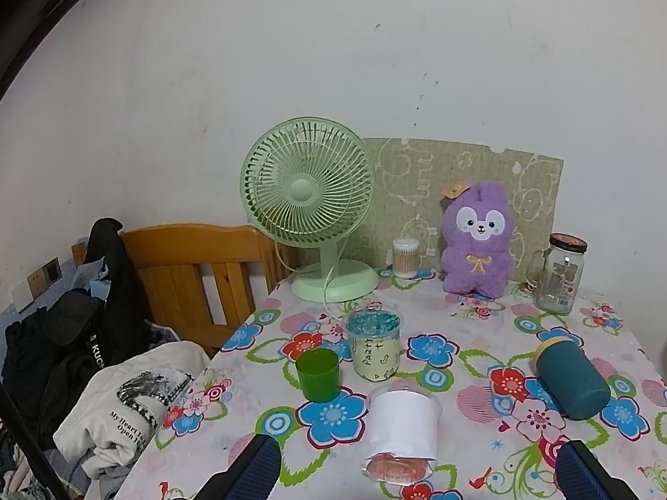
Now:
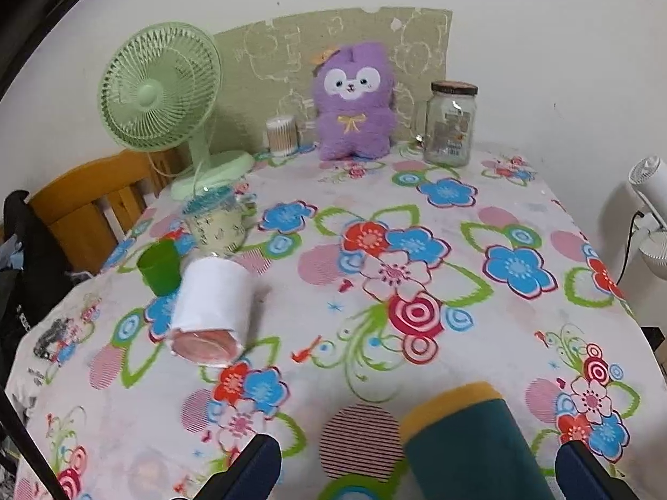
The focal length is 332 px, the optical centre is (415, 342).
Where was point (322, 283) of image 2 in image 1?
[483, 422]
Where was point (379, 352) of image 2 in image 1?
[538, 483]
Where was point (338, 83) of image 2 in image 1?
[470, 222]
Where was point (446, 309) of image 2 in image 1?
hidden
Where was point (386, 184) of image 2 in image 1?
[511, 329]
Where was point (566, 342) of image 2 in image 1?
[658, 473]
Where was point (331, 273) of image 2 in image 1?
[489, 413]
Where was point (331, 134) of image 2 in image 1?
[459, 271]
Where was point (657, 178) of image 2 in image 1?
out of view
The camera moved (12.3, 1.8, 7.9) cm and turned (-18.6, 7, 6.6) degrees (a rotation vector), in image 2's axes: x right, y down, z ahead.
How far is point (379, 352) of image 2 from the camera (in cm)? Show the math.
Same point in image 1: (538, 483)
Lens distortion: too large to triangulate
Estimated depth ≈ 26.2 cm
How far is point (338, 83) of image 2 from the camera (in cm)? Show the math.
Same point in image 1: (470, 222)
Lens distortion: too large to triangulate
Estimated depth ≈ 40.6 cm
